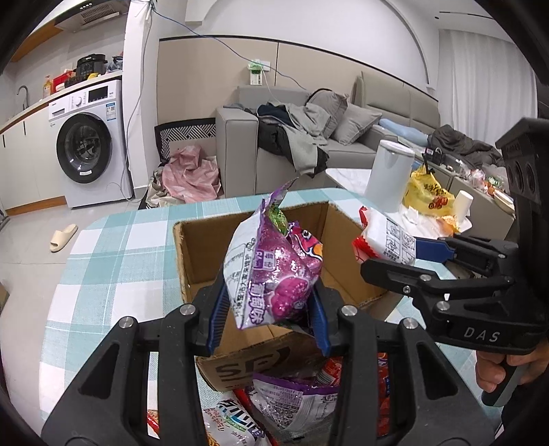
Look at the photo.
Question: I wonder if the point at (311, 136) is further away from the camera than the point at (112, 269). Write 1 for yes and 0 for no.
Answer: 1

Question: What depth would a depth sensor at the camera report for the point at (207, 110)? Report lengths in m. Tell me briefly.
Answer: The camera depth at the point at (207, 110) is 2.06 m.

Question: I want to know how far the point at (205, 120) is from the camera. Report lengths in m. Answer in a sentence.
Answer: The estimated depth of the point at (205, 120) from the camera is 2.05 m.

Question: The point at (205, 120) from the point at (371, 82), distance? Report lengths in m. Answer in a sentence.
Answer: The vector from the point at (205, 120) to the point at (371, 82) has a length of 2.30 m.

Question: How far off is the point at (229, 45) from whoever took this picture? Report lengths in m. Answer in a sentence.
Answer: The range from the camera to the point at (229, 45) is 1.71 m.

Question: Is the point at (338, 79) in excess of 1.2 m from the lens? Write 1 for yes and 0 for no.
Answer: 1

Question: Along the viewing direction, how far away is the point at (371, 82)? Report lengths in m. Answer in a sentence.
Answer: The distance from the camera to the point at (371, 82) is 2.29 m.

